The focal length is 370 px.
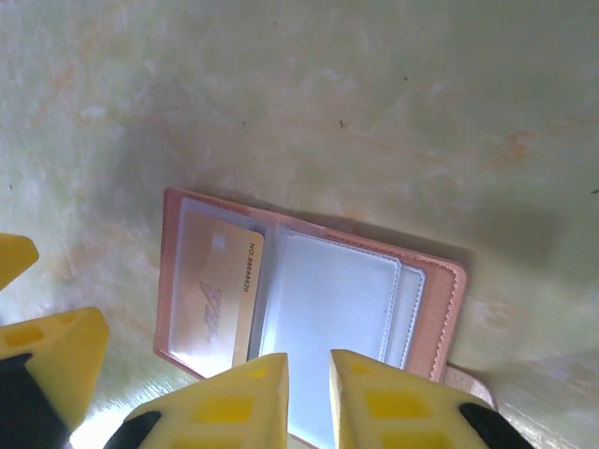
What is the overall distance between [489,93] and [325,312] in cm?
10.6

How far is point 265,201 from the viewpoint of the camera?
0.584 feet

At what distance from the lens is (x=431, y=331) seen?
0.467 feet

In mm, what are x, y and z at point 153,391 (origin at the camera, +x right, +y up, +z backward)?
(-99, -110, -240)

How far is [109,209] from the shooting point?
0.246 metres

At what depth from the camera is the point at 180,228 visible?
0.211 m

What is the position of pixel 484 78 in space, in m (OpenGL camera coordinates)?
(0.063, 0.051, -0.125)

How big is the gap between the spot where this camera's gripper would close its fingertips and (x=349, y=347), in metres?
0.069

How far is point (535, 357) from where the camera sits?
125 millimetres

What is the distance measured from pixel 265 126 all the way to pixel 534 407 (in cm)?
15.6

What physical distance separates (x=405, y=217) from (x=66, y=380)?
0.436 feet

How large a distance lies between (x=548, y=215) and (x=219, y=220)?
0.480ft

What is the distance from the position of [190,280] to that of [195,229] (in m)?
0.030

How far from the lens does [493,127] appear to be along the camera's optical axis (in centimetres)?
12.5

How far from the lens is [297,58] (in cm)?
16.2

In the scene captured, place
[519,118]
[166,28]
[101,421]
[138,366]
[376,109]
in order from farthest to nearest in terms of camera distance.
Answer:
1. [101,421]
2. [138,366]
3. [166,28]
4. [376,109]
5. [519,118]

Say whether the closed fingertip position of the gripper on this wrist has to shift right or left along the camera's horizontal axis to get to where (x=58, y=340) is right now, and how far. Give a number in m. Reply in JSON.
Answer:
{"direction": "left", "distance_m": 0.081}

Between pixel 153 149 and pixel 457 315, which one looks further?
pixel 153 149

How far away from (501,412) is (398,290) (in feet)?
0.185

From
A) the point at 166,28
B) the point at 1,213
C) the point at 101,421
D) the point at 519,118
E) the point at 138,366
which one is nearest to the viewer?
the point at 519,118

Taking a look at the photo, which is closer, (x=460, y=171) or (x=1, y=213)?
(x=460, y=171)

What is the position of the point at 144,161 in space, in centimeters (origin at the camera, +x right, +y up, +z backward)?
(-9.7, 3.9, -22.2)

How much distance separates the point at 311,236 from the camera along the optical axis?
164 mm

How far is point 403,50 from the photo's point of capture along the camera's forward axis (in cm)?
13.8

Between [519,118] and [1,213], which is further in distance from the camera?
[1,213]

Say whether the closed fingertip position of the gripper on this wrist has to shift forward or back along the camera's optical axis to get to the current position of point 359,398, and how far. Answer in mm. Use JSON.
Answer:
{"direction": "back", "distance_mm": 26}

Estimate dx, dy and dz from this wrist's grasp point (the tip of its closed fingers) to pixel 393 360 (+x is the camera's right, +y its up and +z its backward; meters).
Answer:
(0.036, -0.020, -0.057)
